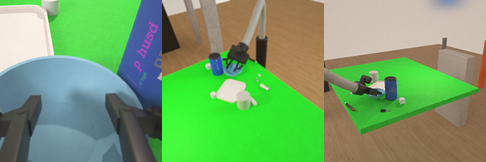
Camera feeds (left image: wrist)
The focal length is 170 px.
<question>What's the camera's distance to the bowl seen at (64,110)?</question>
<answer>5.3 in.</answer>
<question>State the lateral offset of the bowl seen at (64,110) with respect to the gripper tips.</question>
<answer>Left: 0.3 in.</answer>
